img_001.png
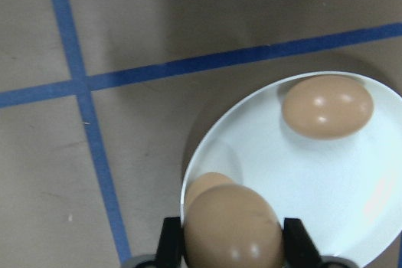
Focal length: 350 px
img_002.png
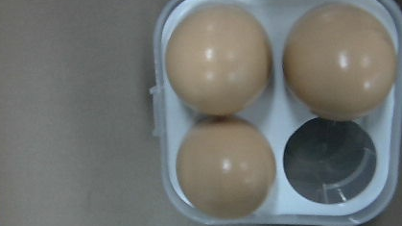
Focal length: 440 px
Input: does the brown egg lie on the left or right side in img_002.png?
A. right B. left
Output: A. right
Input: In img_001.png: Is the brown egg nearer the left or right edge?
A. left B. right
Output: B. right
